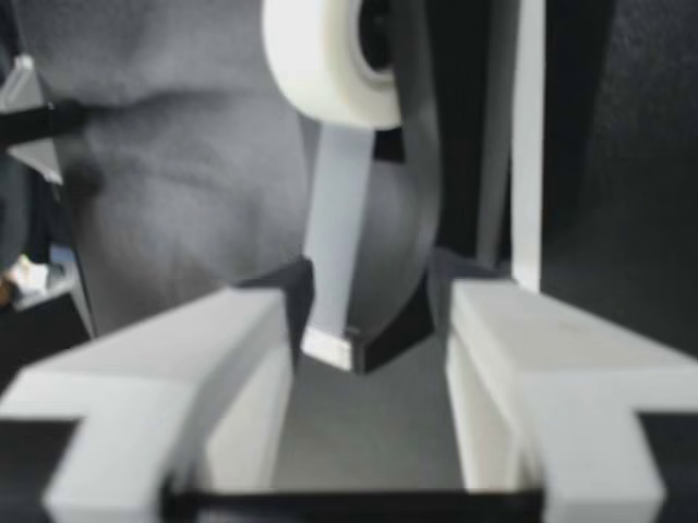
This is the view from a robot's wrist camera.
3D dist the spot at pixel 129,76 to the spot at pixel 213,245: 9 centimeters
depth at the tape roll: 16 centimeters
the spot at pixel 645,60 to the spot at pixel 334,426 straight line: 21 centimeters
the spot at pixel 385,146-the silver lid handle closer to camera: not in view
